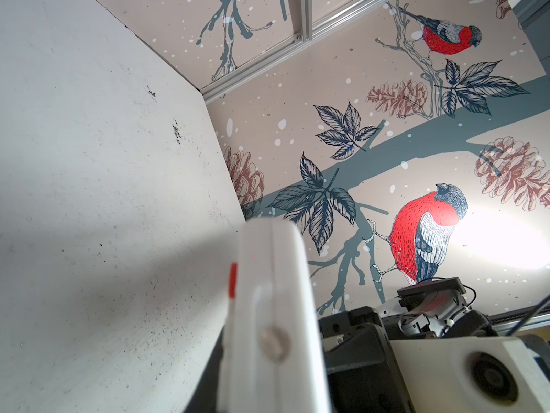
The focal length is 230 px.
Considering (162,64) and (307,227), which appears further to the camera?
(307,227)

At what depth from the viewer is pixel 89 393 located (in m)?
0.206

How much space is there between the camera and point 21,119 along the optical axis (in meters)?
0.219

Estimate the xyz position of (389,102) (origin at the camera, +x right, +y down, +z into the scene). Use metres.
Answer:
(0.360, -0.311, 0.765)

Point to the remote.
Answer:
(270, 285)

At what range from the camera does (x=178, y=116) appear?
1.899 feet

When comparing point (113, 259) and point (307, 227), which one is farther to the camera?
point (307, 227)

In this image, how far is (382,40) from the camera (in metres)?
0.767

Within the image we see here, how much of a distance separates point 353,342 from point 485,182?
805mm

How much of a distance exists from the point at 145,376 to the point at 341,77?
875 millimetres

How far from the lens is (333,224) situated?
81.9cm

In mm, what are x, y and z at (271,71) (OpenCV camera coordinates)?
(-17, -459, 838)

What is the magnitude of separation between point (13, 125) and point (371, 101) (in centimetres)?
84.1

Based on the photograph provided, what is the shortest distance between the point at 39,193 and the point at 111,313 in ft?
0.460

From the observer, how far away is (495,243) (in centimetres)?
73.7

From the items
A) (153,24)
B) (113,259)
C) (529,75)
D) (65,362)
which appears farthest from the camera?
(529,75)

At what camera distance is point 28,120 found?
225 millimetres

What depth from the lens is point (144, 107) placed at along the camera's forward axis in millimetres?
443
